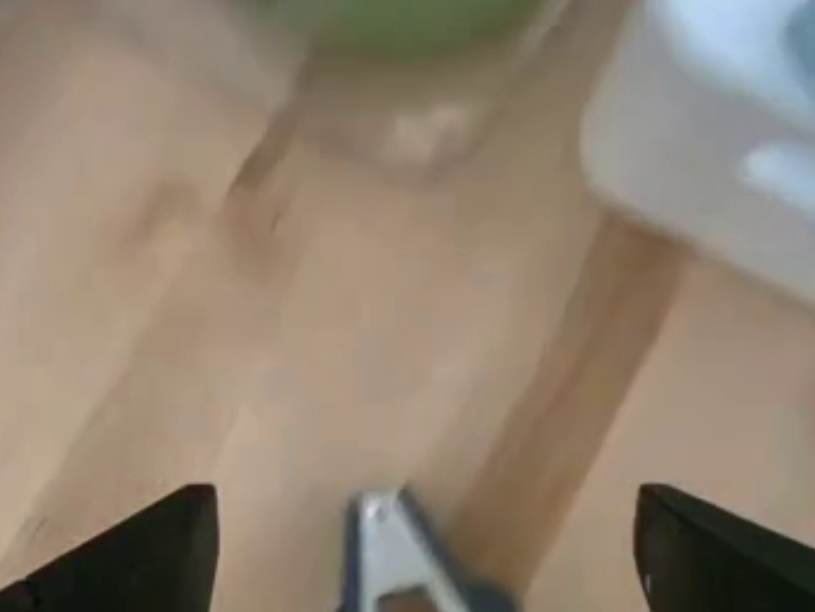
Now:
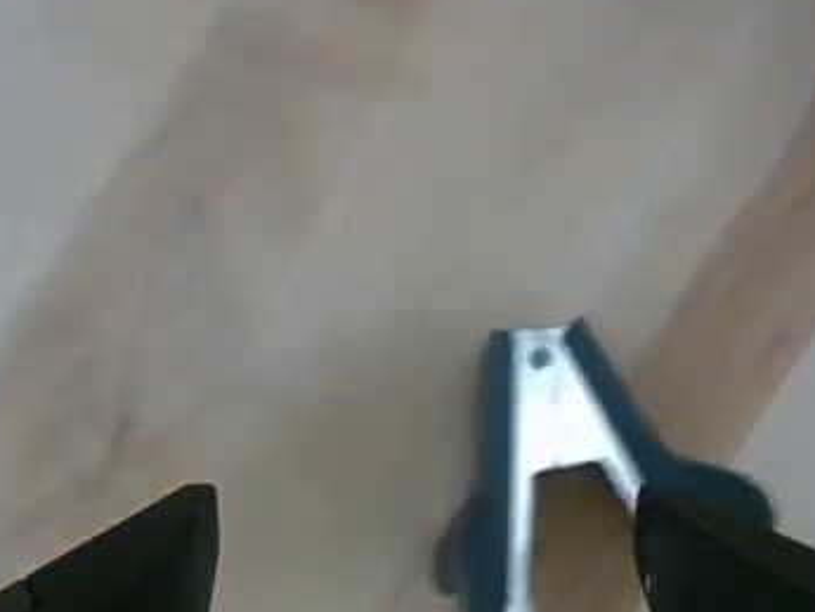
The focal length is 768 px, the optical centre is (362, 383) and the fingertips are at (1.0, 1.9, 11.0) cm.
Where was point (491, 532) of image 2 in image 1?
out of view
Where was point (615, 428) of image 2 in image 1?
[436, 559]
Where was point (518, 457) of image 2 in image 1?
[366, 584]
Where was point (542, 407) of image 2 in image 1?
[383, 547]
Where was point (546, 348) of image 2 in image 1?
[385, 507]
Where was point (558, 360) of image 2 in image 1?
[393, 514]
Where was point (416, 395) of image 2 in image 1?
[298, 548]
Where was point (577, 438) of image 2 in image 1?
[408, 569]
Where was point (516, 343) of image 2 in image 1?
[363, 503]
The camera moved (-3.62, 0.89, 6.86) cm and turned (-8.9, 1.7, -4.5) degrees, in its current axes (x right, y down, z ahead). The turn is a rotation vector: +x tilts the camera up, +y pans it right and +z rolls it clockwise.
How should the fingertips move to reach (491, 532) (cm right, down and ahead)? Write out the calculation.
In image 1: out of view, so can't triangulate
Depth ~ 13.0 cm
Right of the camera = (x - centre x) * depth / focal length = (491 - 362) * 13.0 / 768 = 2.2 cm
Down from the camera = (y - centre y) * depth / focal length = (532 - 383) * 13.0 / 768 = 2.5 cm
Offset = (right, down, depth) - fingertips = (2.2, 2.5, 13.0) - (1.0, 1.9, 11.0) = (1.2, 0.6, 2.0) cm
Would the fingertips close on that exact spot? no
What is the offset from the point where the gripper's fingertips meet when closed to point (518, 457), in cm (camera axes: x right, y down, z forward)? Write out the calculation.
In image 1: (366, 584)
Lens distortion: small
With the camera's turn undone = (366, 584) rotated by (8.9, -1.7, 4.5) degrees = (333, 460)
Shift in x = 333 - 518 = -185 px
Pixels from centre = 333 - 362 = -29 px
Depth = (focal length * move right - pixels from centre * move ahead) / shift = (768 * (-3.62) - (-29) * 6.86) / (-185) = (-2780.16 - (-198.94)) / (-185) = -2581.22 / (-185) = 14.0 cm
Right of the camera = (x - centre x) * depth / focal length = (518 - 362) * 14.0 / 768 = 2.8 cm
Down from the camera = (y - centre y) * depth / focal length = (457 - 383) * 14.0 / 768 = 1.3 cm
Offset = (right, down, depth) - fingertips = (2.8, 1.3, 14.0) - (1.0, 1.9, 11.0) = (1.8, -0.6, 3.0) cm
Would the fingertips close on that exact spot? no
